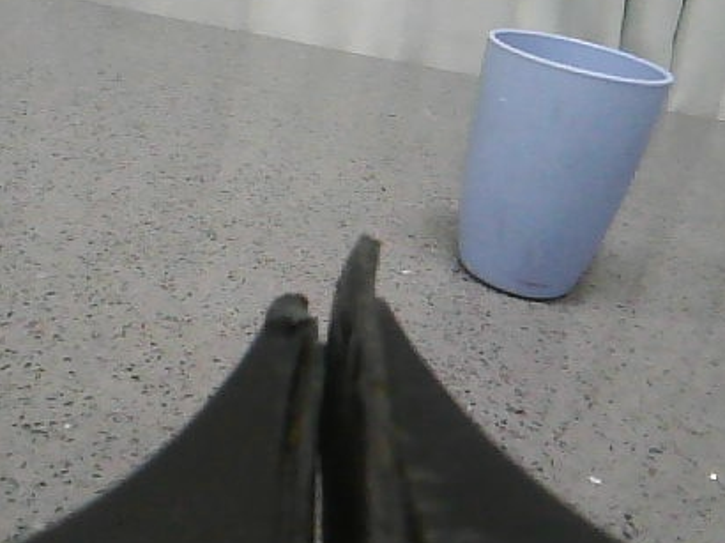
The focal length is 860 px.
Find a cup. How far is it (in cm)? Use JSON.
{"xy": [568, 110], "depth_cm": 33.9}
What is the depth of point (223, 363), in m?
0.29
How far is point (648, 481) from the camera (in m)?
0.28
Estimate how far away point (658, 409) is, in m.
0.32
